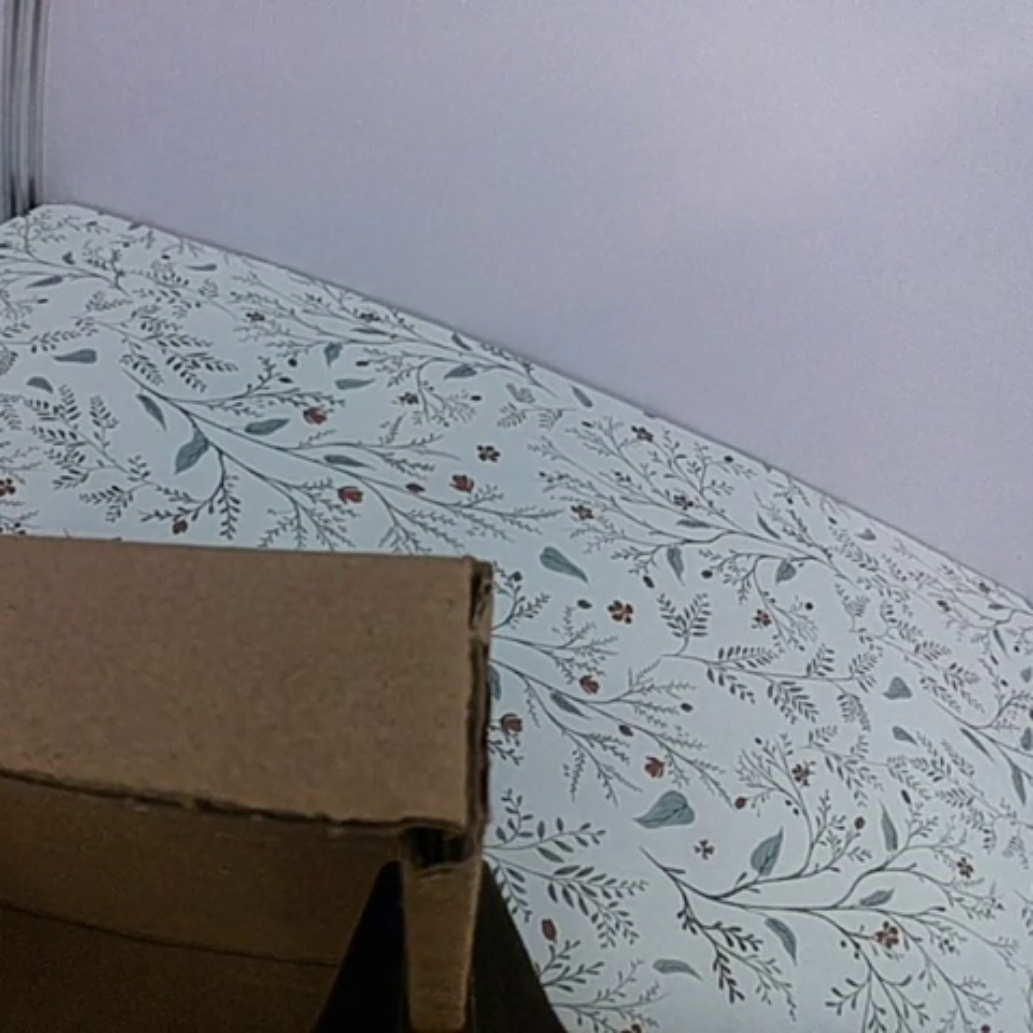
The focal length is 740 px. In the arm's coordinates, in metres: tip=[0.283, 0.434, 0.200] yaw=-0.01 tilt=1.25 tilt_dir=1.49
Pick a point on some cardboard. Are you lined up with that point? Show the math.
Cardboard: pixel (160, 758)
Spot straight below the gripper: (323, 1029)
Error right in the image ≈ -0.034 m
Error up in the image ≈ -0.002 m
Image right, in the arm's axes = (cos(yaw), sin(yaw)) = (cos(-0.01), sin(-0.01)) = (1.000, -0.010)
Image up, in the arm's axes = (-sin(yaw), cos(yaw)) = (0.010, 1.000)
Move = error right * image right + error up * image up = -0.034 * (1.000, -0.010) + (-0.002) * (0.010, 1.000) = (-0.034, -0.002) m
New position = tip + move = (0.283, 0.434) + (-0.034, -0.002) = (0.249, 0.432) m
Length of the move = sqrt((-0.034)^2 + (-0.002)^2) = 0.034 m
Lined up (within 0.02 m)? 0.034 >= 0.02, so no
